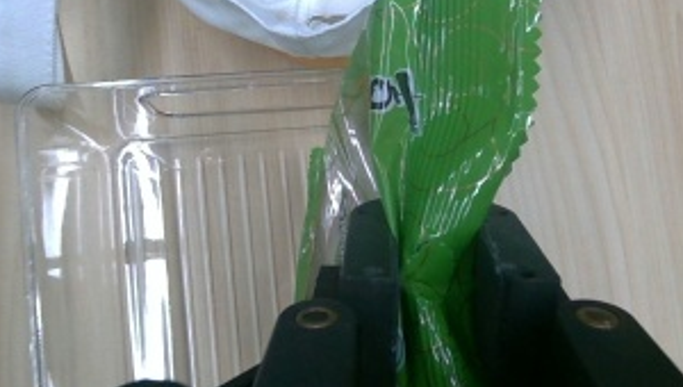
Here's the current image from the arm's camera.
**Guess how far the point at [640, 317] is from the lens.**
Roughly 25.5 centimetres.

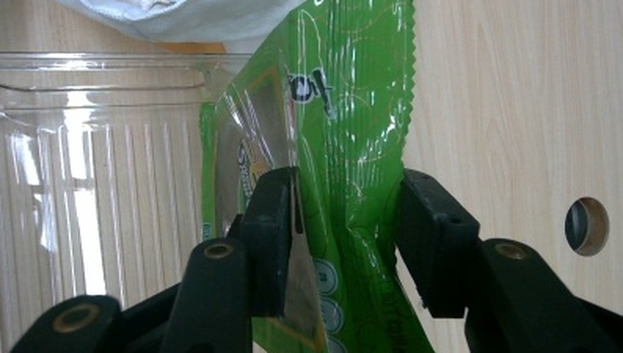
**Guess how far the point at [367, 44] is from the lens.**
Roughly 7.0 centimetres.

